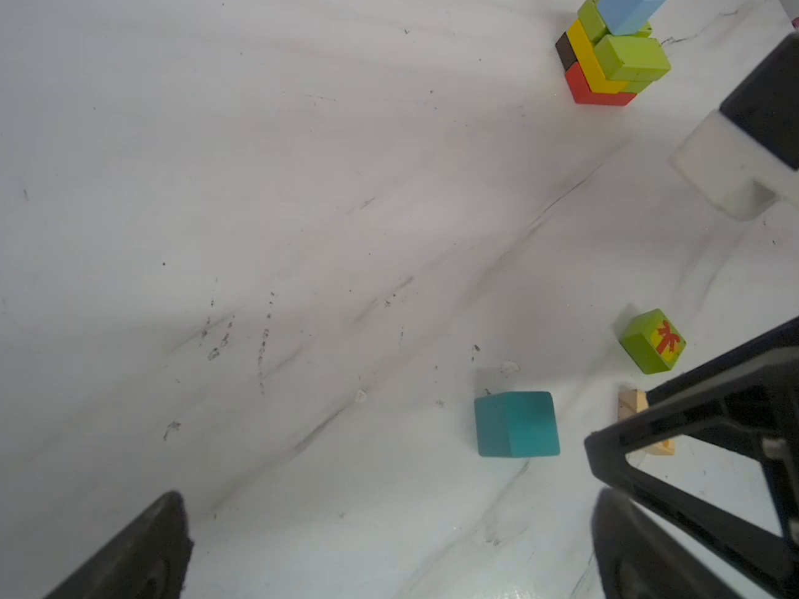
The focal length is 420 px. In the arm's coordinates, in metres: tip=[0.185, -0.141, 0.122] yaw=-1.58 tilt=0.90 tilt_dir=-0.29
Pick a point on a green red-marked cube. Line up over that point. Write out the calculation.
Green red-marked cube: pixel (652, 342)
Going straight down, the gripper lands at: (308, 488)
Offset right in the picture ~ 0.215 m
Offset up in the picture ~ 0.076 m
Picture right, in the arm's axes = (cos(yaw), sin(yaw)) = (cos(-1.58), sin(-1.58)) = (-0.009, -1.000)
Picture up, in the arm's axes = (-sin(yaw), cos(yaw)) = (1.000, -0.009)
Move = offset right * picture right + offset up * picture up = 0.215 * (-0.009, -1.000) + 0.076 * (1.000, -0.009) = (0.074, -0.216) m
Target = tip + move = (0.185, -0.141) + (0.074, -0.216) = (0.259, -0.357) m
Length of the move = sqrt(0.074**2 + (-0.216)**2) = 0.228 m
Lined up before the move (within 0.02 m)? 0.228 >= 0.02, so no
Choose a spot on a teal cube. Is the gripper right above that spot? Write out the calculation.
Teal cube: pixel (515, 424)
Going straight down, the gripper lands at: (308, 488)
Offset right in the picture ~ 0.097 m
Offset up in the picture ~ 0.026 m
Picture right, in the arm's axes = (cos(yaw), sin(yaw)) = (cos(-1.58), sin(-1.58)) = (-0.009, -1.000)
Picture up, in the arm's axes = (-sin(yaw), cos(yaw)) = (1.000, -0.009)
Move = offset right * picture right + offset up * picture up = 0.097 * (-0.009, -1.000) + 0.026 * (1.000, -0.009) = (0.025, -0.097) m
Target = tip + move = (0.185, -0.141) + (0.025, -0.097) = (0.210, -0.238) m
Length of the move = sqrt(0.025**2 + (-0.097)**2) = 0.100 m
Lined up (within 0.02 m)? 0.100 >= 0.02, so no
